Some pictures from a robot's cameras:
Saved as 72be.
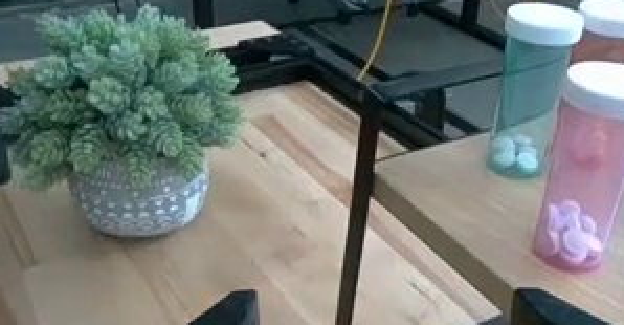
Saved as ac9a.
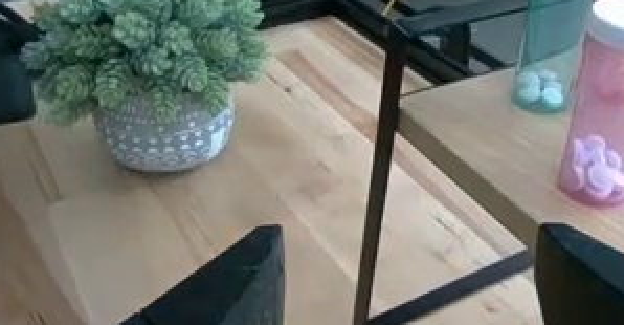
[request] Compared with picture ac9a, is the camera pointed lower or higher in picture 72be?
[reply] higher
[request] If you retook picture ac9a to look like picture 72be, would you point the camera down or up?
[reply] up
